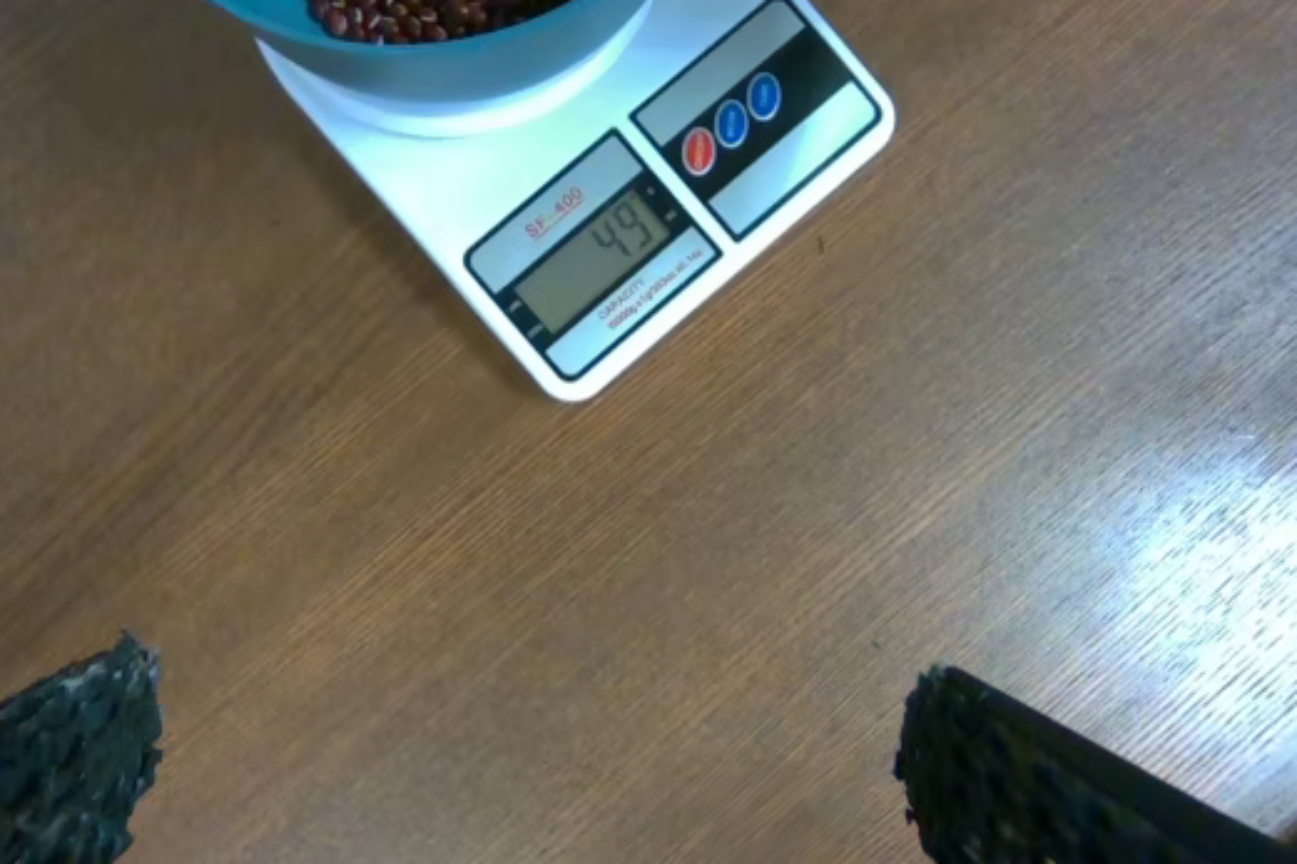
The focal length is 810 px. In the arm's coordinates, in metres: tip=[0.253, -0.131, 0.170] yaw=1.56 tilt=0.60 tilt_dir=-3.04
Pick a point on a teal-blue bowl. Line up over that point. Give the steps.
Teal-blue bowl: at (479, 68)
Spot straight below the gripper: (580, 590)
Offset right in the picture: about -0.023 m
Offset up in the picture: about 0.138 m
Picture right, in the arm's axes = (cos(yaw), sin(yaw)) = (cos(1.56), sin(1.56)) = (0.011, 1.000)
Picture up, in the arm's axes = (-sin(yaw), cos(yaw)) = (-1.000, 0.011)
Move = offset right * picture right + offset up * picture up = -0.023 * (0.011, 1.000) + 0.138 * (-1.000, 0.011) = (-0.138, -0.021) m
Target = tip + move = (0.253, -0.131) + (-0.138, -0.021) = (0.115, -0.152) m
Length of the move = sqrt((-0.138)^2 + (-0.021)^2) = 0.140 m
Lined up before the move (within 0.02 m)? 0.140 >= 0.02, so no
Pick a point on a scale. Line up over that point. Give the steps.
Scale: at (588, 192)
Spot straight below the gripper: (580, 590)
Offset right in the picture: about 0.004 m
Offset up in the picture: about 0.131 m
Picture right, in the arm's axes = (cos(yaw), sin(yaw)) = (cos(1.56), sin(1.56)) = (0.011, 1.000)
Picture up, in the arm's axes = (-sin(yaw), cos(yaw)) = (-1.000, 0.011)
Move = offset right * picture right + offset up * picture up = 0.004 * (0.011, 1.000) + 0.131 * (-1.000, 0.011) = (-0.131, 0.005) m
Target = tip + move = (0.253, -0.131) + (-0.131, 0.005) = (0.122, -0.126) m
Length of the move = sqrt((-0.131)^2 + 0.005^2) = 0.131 m
Lined up before the move (within 0.02 m)? 0.131 >= 0.02, so no
